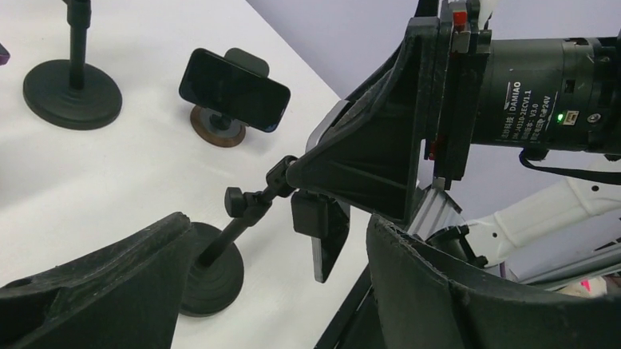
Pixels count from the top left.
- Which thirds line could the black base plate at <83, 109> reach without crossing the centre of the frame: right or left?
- Left.
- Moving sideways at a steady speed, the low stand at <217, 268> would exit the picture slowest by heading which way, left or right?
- Right.
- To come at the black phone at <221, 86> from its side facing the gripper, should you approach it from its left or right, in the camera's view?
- Right.
